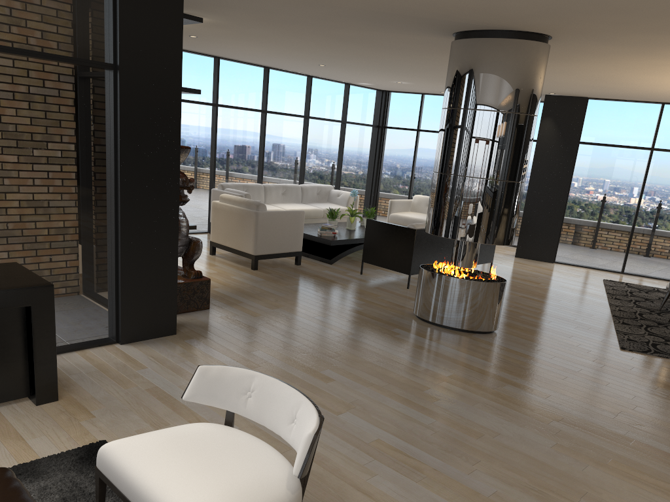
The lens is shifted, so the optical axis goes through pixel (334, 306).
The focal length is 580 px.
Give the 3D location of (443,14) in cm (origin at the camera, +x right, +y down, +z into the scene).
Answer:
(87, -233, 459)

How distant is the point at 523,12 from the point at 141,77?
282 centimetres

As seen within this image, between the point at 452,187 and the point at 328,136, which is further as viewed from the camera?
the point at 328,136

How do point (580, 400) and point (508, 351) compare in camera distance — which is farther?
point (508, 351)

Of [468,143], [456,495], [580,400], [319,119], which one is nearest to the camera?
[456,495]

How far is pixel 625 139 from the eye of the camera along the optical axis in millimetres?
9283

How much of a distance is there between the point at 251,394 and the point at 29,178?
2.42m

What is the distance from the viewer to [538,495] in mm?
3058

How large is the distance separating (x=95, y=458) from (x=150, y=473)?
3.22 feet

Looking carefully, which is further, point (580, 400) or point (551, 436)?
point (580, 400)

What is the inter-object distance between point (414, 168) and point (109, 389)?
933cm

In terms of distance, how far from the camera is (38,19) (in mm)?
3620

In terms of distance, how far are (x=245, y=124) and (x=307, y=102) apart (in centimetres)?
143

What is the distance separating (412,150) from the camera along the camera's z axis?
1182 centimetres

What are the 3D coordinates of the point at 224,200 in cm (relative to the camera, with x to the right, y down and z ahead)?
(-147, -141, 768)

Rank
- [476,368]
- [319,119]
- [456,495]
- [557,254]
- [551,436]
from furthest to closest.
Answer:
[319,119]
[557,254]
[476,368]
[551,436]
[456,495]

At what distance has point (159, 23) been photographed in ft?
13.3

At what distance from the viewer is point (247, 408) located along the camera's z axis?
2564mm

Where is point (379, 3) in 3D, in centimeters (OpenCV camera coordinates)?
(35, -234, 446)

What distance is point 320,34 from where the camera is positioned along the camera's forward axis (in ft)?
20.0

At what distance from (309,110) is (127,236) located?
6.92m

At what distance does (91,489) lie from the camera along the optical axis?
2711 millimetres

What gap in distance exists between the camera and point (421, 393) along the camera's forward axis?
4.19m
